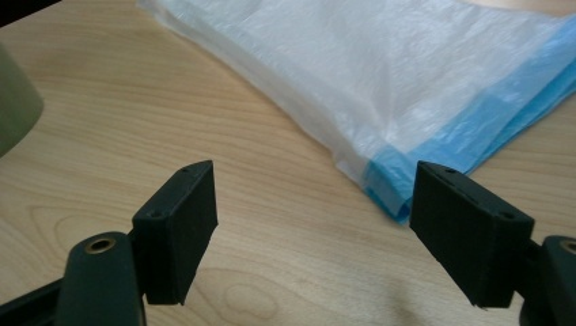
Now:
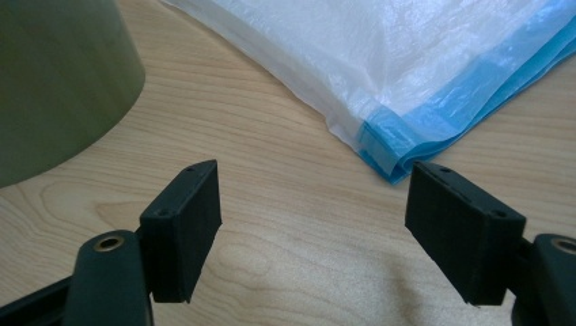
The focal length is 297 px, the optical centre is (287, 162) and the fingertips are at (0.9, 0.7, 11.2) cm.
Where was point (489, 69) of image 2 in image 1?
[496, 104]
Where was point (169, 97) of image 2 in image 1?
[179, 129]
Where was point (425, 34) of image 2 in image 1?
[431, 66]
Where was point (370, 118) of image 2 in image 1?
[376, 158]
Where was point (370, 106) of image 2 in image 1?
[375, 145]
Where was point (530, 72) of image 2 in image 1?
[537, 108]
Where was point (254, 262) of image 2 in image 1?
[261, 305]
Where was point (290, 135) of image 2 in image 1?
[297, 170]
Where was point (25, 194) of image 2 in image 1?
[39, 229]
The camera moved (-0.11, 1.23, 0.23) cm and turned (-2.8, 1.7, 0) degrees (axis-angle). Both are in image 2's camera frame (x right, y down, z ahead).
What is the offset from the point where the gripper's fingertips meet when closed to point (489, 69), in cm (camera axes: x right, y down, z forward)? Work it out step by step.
In image 1: (496, 104)
Lens distortion: small
With the camera's turn undone = (496, 104) rotated by (2.8, -1.7, 0) degrees = (485, 90)
Disparity in y = 90 - 69 = 21 px
Pixels from centre = 90 - 162 = -72 px
Depth = (focal length * move down - pixels from centre * move ahead) / disparity = (297 * 1.23 - (-72) * 0.23) / 21 = (365.31 - (-16.56)) / 21 = 381.87 / 21 = 18.2 cm
Right of the camera ~ 12.6 cm
Down from the camera ~ -5.8 cm
Offset = (right, down, depth) - fingertips = (12.6, -5.8, 18.2) - (0.9, 0.7, 11.2) = (11.7, -6.5, 7.0) cm
Between the fingers? no
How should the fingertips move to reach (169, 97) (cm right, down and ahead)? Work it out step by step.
In image 1: (179, 129)
Lens distortion: small
With the camera's turn undone = (179, 129) rotated by (2.8, -1.7, 0) degrees = (168, 114)
Disparity in y = 114 - 97 = 17 px
Pixels from centre = 114 - 162 = -48 px
Depth = (focal length * move down - pixels from centre * move ahead) / disparity = (297 * 1.23 - (-48) * 0.23) / 17 = (365.31 - (-11.04)) / 17 = 376.35 / 17 = 22.1 cm
Right of the camera = (x - centre x) * depth / focal length = (169 - 287) * 22.1 / 297 = -8.8 cm
Down from the camera = (y - centre y) * depth / focal length = (97 - 162) * 22.1 / 297 = -4.8 cm
Offset = (right, down, depth) - fingertips = (-8.8, -4.8, 22.1) - (0.9, 0.7, 11.2) = (-9.7, -5.5, 10.9) cm
Between the fingers? no
